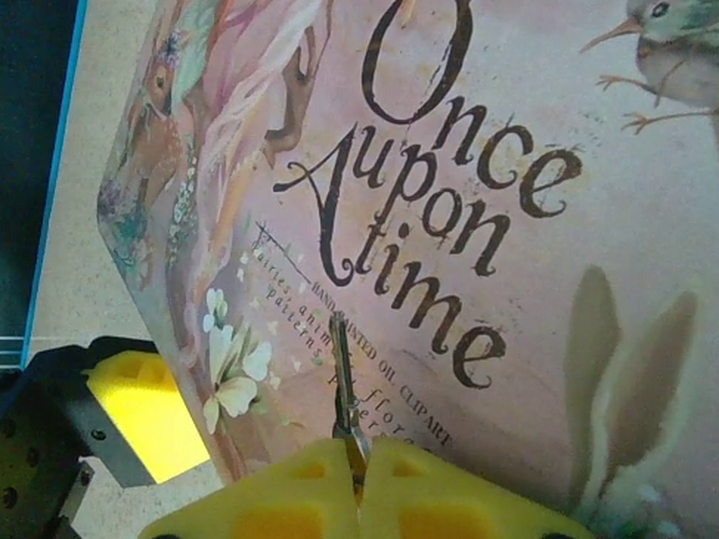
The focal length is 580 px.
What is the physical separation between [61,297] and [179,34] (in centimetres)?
46.2

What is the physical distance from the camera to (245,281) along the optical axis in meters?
0.141

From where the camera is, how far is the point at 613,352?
7.4cm

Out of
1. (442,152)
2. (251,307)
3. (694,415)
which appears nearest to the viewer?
(694,415)

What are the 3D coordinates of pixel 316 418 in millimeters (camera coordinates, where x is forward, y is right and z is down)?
(117, -9, 30)

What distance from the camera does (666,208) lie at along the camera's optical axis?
0.070 metres

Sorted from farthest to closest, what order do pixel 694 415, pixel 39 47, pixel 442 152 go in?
pixel 39 47 → pixel 442 152 → pixel 694 415

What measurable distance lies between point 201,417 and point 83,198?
17.95 inches

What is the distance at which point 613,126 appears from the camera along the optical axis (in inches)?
2.99

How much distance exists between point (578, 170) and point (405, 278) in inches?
1.37

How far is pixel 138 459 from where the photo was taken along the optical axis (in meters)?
0.223

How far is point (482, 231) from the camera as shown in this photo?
90 millimetres

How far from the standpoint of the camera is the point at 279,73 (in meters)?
0.136

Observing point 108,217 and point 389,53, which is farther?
point 108,217

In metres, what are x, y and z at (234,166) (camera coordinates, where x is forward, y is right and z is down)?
(0.149, -0.033, -0.027)

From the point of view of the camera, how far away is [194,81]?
17.2 centimetres

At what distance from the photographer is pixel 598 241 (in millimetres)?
76

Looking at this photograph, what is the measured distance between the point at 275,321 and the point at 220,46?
83 millimetres

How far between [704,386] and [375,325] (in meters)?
0.054

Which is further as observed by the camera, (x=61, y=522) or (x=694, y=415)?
(x=61, y=522)

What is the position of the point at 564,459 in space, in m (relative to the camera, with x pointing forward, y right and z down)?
(0.078, 0.027, 0.025)

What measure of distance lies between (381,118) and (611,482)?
2.81 inches

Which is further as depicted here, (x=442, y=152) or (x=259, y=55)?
(x=259, y=55)
